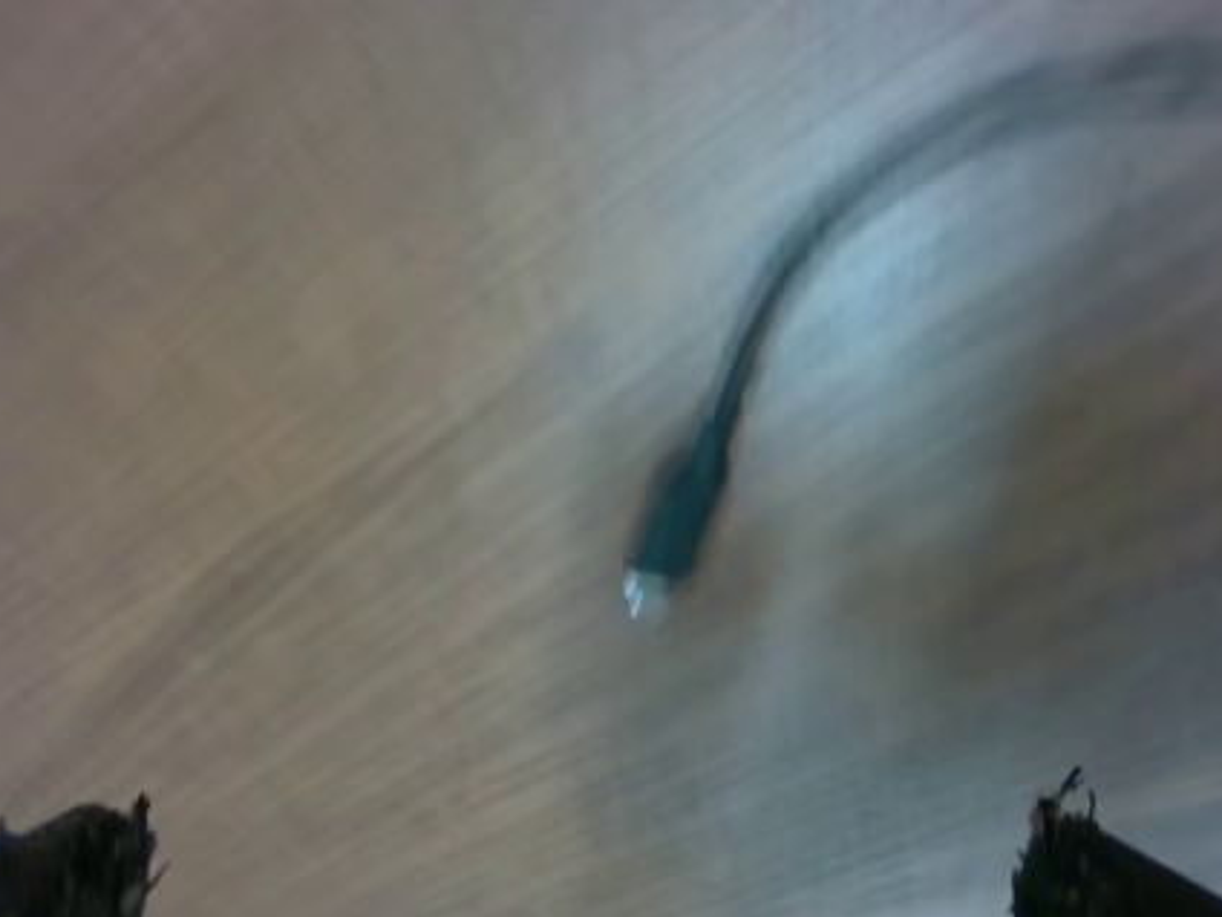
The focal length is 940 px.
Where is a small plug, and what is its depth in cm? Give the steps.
Position in the image: (693, 477)
Edge pixels: (642, 616), (710, 426)
Size in pixels = sqrt((710 - 642)**2 + (616 - 426)**2) = 202 px
Actual size ~ 4.0 cm
Distance from the camera = focal length * actual size / size in pixels = 940 * 4.0 / 202 = 18.6 cm
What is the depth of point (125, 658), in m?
0.241
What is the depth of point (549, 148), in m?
0.175
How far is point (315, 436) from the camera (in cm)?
20.7
